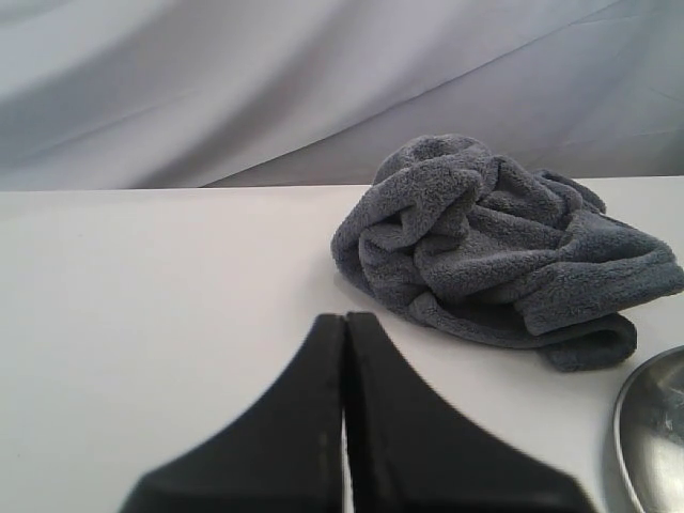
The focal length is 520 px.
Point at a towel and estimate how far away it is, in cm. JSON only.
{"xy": [502, 239], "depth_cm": 43.7}
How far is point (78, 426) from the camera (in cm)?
35.4
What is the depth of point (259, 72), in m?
1.041
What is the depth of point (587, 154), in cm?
117.5
